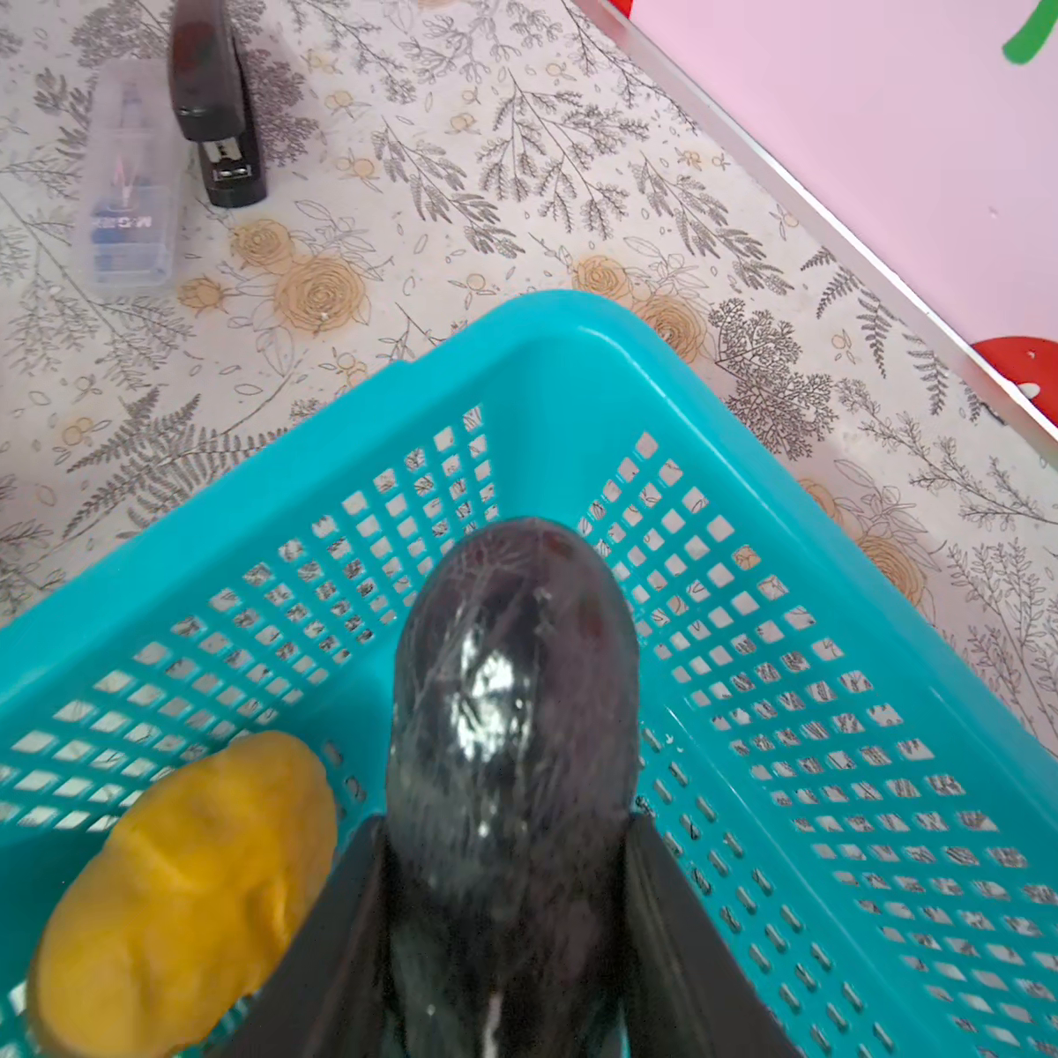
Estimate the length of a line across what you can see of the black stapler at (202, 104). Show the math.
Physical size ≈ 3.5 cm
Endpoints: (173, 111), (249, 95)
Size in pixels = √((249 − 173)² + (111 − 95)²) = 78 px
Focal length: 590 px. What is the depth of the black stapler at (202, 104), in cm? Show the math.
Depth = focal length × physical size ÷ size in pixels = 590 × 3.5 ÷ 78 = 26.5 cm
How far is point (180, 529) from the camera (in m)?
0.148
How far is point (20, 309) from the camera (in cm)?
28.0
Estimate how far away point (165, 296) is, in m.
0.287
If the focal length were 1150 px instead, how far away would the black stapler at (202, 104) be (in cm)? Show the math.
Depth = focal length × physical size ÷ size in pixels = 1150 × 3.5 ÷ 78 = 51.6 cm
